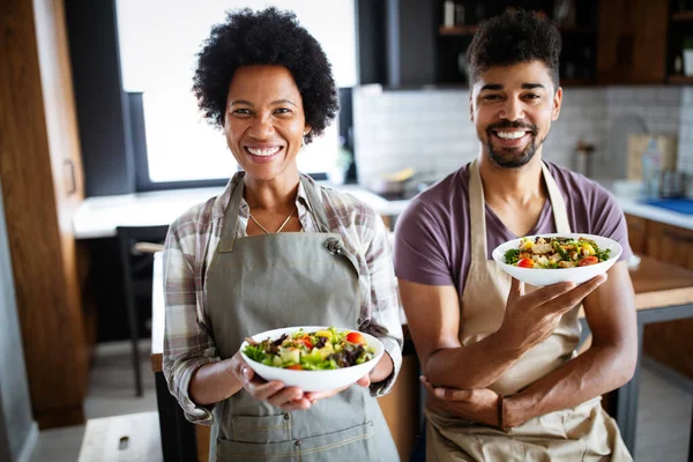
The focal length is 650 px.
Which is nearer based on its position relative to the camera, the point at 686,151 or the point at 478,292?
the point at 478,292

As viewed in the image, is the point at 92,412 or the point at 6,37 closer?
the point at 6,37

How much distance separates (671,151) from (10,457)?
160 inches

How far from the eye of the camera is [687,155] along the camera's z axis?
4.07m

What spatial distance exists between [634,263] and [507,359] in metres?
1.01

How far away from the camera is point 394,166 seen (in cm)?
457

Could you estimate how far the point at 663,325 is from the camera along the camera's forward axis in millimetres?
3678

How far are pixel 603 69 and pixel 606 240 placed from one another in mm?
3291

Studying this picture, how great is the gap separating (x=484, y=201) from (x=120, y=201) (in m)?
3.01

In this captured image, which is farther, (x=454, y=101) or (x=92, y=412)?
(x=454, y=101)

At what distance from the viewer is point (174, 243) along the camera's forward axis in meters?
1.30

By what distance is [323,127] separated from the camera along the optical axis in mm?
1483

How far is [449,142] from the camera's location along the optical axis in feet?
15.1

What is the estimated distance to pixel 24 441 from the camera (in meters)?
3.02

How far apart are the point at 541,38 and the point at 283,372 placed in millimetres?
1161

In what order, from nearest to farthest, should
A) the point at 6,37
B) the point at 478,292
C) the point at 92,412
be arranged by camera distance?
the point at 478,292 < the point at 6,37 < the point at 92,412

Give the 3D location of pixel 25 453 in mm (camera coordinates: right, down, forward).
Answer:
(-1485, 1030, 2998)

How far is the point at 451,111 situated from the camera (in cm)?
459

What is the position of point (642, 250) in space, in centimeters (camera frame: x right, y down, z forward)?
(171, 11, 374)

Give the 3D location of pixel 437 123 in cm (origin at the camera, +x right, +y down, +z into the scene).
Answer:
(64, -76, 457)

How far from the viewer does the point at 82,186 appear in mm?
4078

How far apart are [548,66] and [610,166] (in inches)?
139

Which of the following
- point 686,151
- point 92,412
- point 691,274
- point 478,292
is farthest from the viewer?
point 686,151
